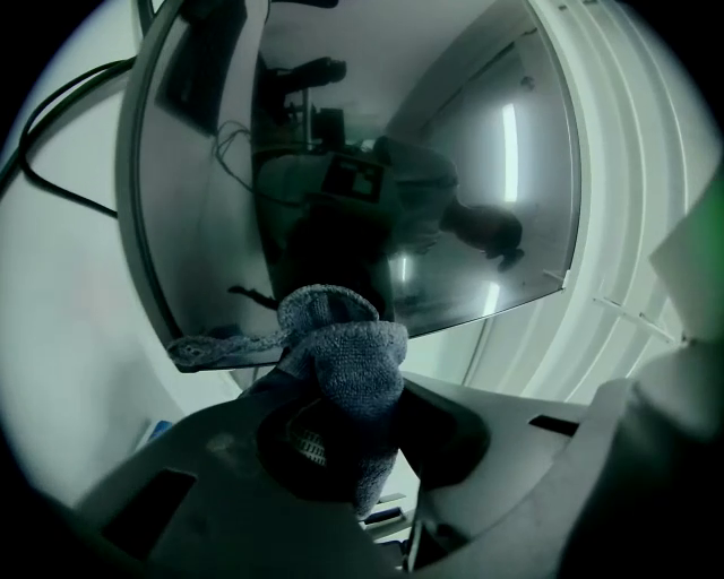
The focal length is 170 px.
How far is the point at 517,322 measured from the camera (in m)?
0.652

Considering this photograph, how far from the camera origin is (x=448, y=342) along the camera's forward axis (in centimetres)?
76.0

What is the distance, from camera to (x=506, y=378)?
28.68 inches

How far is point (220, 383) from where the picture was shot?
0.195m

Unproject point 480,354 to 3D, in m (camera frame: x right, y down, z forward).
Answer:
(0.689, 0.401, 0.865)

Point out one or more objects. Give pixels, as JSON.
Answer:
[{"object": "cloth", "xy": [345, 352]}, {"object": "glossy panel", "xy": [362, 171]}]

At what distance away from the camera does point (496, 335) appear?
778mm

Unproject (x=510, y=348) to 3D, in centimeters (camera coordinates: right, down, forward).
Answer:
(75.1, 31.6, 69.0)

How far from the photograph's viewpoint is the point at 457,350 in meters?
0.813

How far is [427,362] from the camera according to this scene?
0.765 metres

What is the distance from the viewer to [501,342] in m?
0.746
